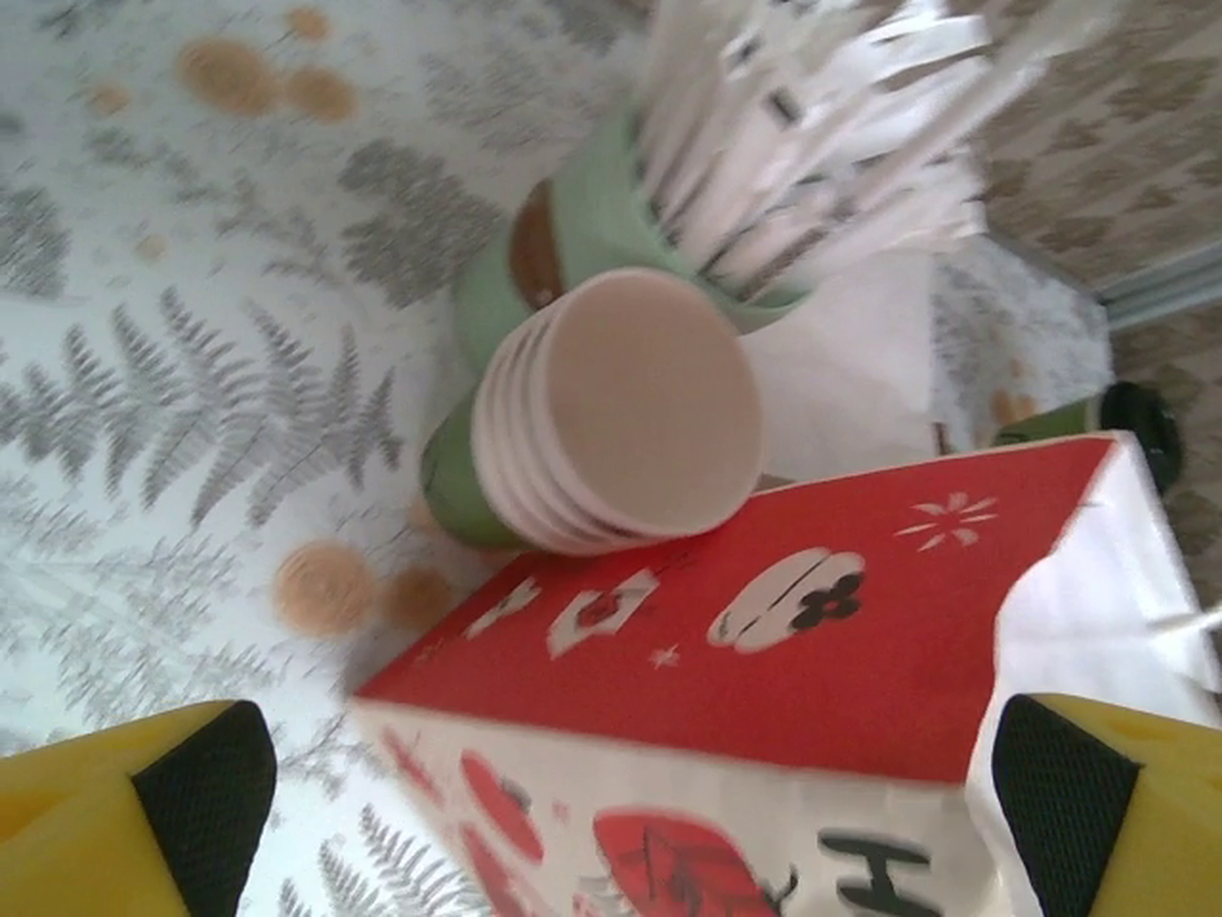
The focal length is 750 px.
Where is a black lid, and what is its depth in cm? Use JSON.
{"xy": [1135, 409], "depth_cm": 51.6}
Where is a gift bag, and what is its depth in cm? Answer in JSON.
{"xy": [728, 721], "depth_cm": 14.4}
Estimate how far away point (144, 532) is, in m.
0.286
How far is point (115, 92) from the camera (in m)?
0.313
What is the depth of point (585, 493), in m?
0.218
